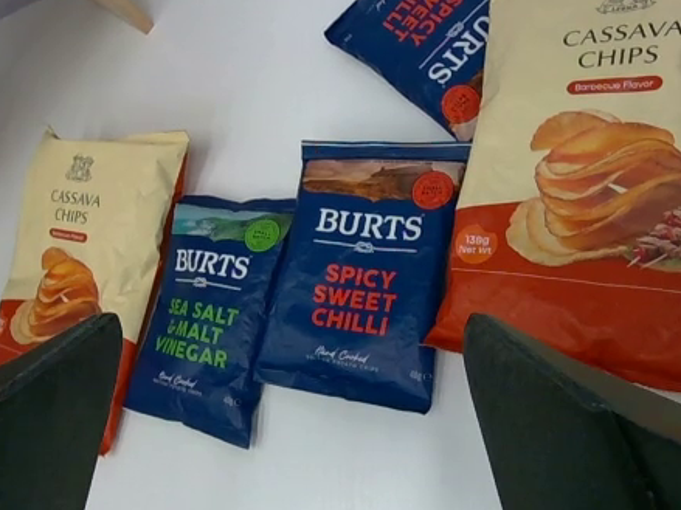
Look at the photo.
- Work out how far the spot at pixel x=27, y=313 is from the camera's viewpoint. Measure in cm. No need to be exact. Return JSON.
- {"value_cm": 55}
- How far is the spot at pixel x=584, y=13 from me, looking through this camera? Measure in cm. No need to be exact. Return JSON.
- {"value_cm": 39}
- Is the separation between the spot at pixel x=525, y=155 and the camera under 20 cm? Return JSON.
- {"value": false}
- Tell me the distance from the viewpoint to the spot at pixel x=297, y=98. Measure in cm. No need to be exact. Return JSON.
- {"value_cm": 55}
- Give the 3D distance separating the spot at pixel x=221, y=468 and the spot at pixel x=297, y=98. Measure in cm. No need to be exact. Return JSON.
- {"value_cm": 32}
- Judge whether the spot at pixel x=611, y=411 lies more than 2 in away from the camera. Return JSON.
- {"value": true}
